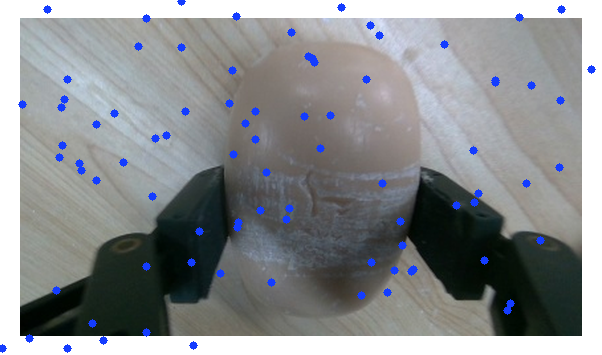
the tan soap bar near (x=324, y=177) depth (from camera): 7.0cm
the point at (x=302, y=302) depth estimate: 8.4cm
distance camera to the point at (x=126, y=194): 10.8cm
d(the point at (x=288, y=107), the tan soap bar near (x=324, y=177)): 1.9cm
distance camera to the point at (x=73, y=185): 10.7cm
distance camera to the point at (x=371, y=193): 7.3cm
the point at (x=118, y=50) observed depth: 8.8cm
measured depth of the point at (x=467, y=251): 6.8cm
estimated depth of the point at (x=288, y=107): 6.8cm
